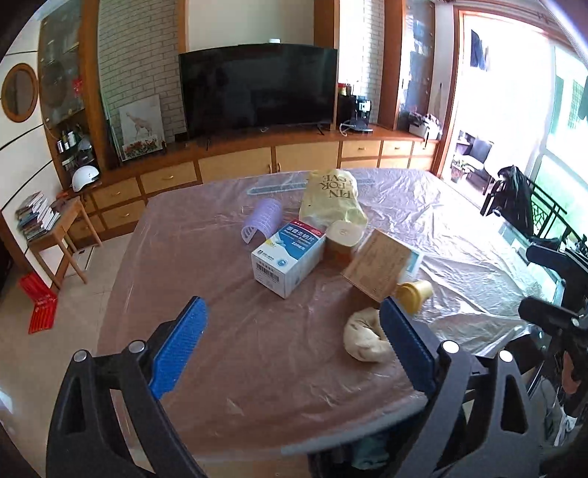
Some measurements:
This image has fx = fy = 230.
Input: What is the distance between the yellow plastic bag at (333,202) and the paper roll at (344,234), measured point to point, in cm?
Output: That's roughly 5.8 cm.
Input: Please determine how far apart the surface at (325,381) and the brown cardboard box at (376,264) are. In cm, please.
Output: They're about 11.3 cm apart.
Input: Depth estimate for the crumpled beige wad at (363,338), please. In cm, please.
Output: Roughly 16.6 cm from the viewpoint.
Input: Which object has the greater depth, the brown cardboard box at (376,264) or the yellow plastic bag at (333,202)?
Output: The yellow plastic bag lies farther out.
Input: If I'm looking through this camera, how far away is the small yellow cup at (415,293), in cm?
Output: Estimated at 19.8 cm.
Input: Need depth of the paper roll at (344,234) from the camera. In cm, please.
Output: It's 25.7 cm away.
Input: The table at (228,354) from the small yellow cup at (415,293), distance, in cm?
Output: Around 18.7 cm.
